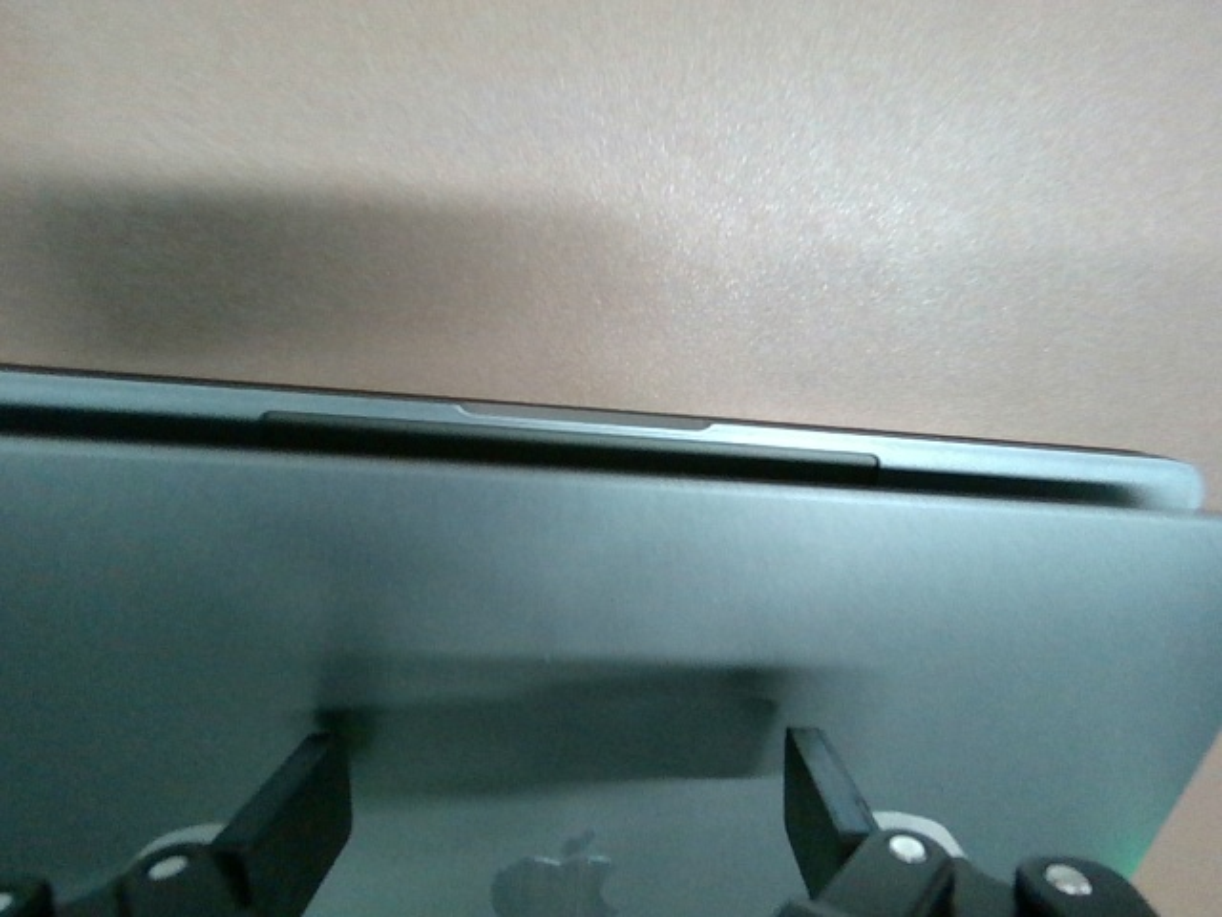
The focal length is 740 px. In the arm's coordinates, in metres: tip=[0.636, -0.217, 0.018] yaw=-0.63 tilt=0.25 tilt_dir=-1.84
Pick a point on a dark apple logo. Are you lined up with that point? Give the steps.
Dark apple logo: pixel (564, 885)
Going straight down, the gripper lands at: (570, 746)
Error right in the image ≈ -0.002 m
Error up in the image ≈ -0.036 m
Image right, in the arm's axes = (cos(yaw), sin(yaw)) = (cos(-0.63), sin(-0.63)) = (0.808, -0.589)
Image up, in the arm's axes = (-sin(yaw), cos(yaw)) = (0.589, 0.808)
Move = error right × image right + error up × image up = -0.002 × (0.808, -0.589) + (-0.036) × (0.589, 0.808) = (-0.023, -0.028) m
New position = tip + move = (0.636, -0.217) + (-0.023, -0.028) = (0.613, -0.245) m
Distance to move = √((-0.023)² + (-0.028)²) = 0.036 m
Lined up (within 0.02 m)? 0.036 ≥ 0.02, so no
